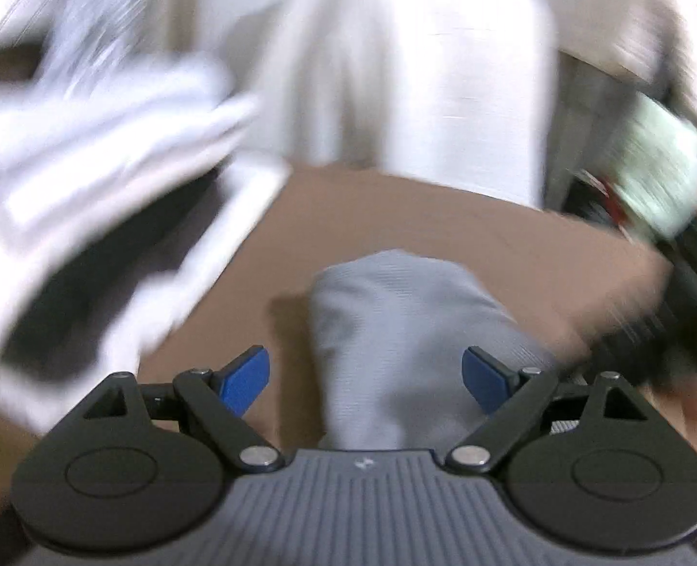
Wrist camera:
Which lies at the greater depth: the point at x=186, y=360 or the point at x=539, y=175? the point at x=539, y=175
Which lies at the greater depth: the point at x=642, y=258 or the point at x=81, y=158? the point at x=642, y=258
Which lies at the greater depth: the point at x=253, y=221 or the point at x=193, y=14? the point at x=193, y=14
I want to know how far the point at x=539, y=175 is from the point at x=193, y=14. 1218 millimetres
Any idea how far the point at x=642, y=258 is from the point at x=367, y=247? 589 millimetres
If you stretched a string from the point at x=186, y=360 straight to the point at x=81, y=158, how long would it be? 177 millimetres
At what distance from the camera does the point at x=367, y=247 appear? 432 millimetres
